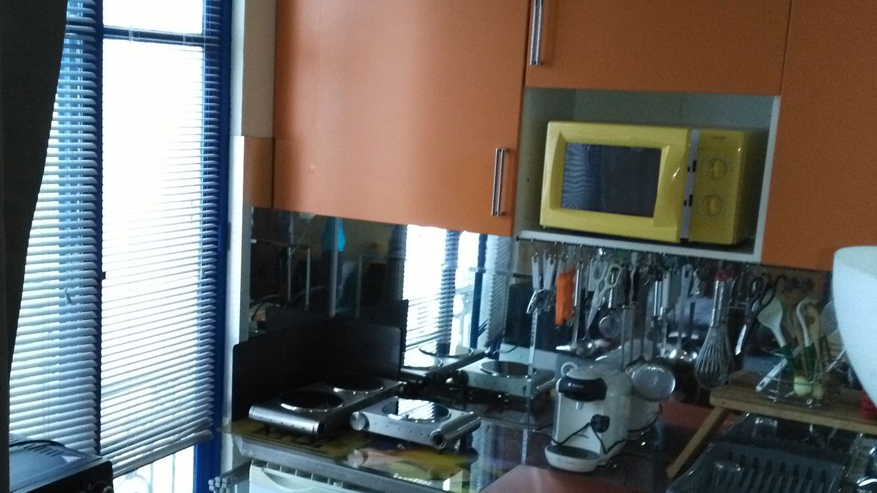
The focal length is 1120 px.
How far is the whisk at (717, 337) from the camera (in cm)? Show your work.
Opposite edges: (729, 273), (701, 387)
Actual span ~ 30.5 cm
Span in pixels = sqrt((729 - 701)**2 + (387 - 273)**2) = 117 px
Depth = focal length * actual span / span in pixels = 1120 * 30.5 / 117 = 292.0 cm
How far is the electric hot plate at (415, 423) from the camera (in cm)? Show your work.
Opposite edges: (361, 409), (470, 433)
Actual span ~ 31.2 cm
Span in pixels = sqrt((470 - 361)**2 + (433 - 409)**2) = 112 px
Depth = focal length * actual span / span in pixels = 1120 * 31.2 / 112 = 312.0 cm
